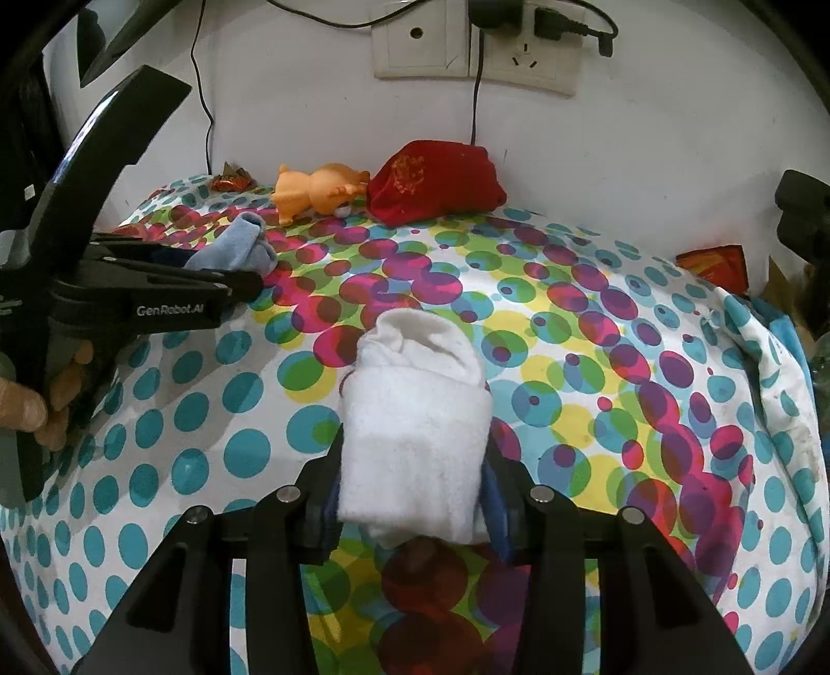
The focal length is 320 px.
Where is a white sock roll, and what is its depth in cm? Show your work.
Position in the image: (415, 416)
Endpoints: (343, 426), (489, 430)
Span in pixels = sqrt((489 - 343)^2 + (430 - 426)^2) = 146 px
True span: about 4.2 cm
Depth = focal length * true span / span in pixels = 320 * 4.2 / 146 = 9.2 cm
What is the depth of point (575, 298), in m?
0.182
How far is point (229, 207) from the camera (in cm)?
29.1
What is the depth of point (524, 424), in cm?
13.1
